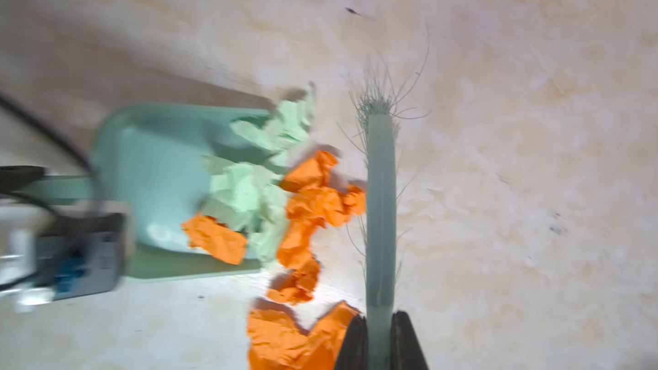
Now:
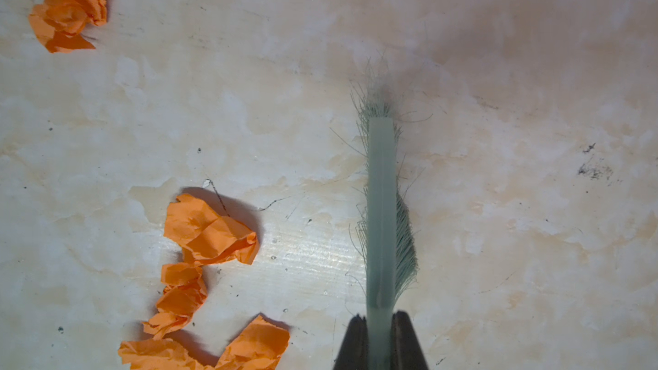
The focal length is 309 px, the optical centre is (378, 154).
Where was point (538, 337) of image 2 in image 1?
[517, 337]
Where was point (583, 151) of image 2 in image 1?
[553, 216]
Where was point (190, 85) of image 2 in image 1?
[334, 142]
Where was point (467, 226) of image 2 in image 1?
[483, 255]
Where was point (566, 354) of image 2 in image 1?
[532, 351]
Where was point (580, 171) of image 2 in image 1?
[550, 228]
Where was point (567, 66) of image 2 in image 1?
[549, 165]
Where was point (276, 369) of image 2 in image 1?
hidden
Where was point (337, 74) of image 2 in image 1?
[422, 150]
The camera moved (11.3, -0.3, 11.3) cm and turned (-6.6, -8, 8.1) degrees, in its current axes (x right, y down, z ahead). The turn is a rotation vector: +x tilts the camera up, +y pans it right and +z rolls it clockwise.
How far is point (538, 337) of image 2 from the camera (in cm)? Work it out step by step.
In image 1: (517, 337)
Lens distortion: small, but non-square pixels can throw off triangulation
Depth ≈ 24.3 cm
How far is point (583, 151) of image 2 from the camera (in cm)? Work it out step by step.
In image 1: (553, 216)
Lens distortion: small
With the camera's turn undone = (553, 216) rotated by (6.6, 8, -8.1) degrees = (618, 153)
Parallax in x = 618 − 583 = 35 px
Pixels from centre = 618 − 378 = 240 px
Depth = (focal length × move right − pixels from centre × move ahead) ÷ parallax = (309 × 11.3 − 240 × 11.3) ÷ 35 = (3491.7 − 2712) ÷ 35 = 779.7 ÷ 35 = 22.3 cm
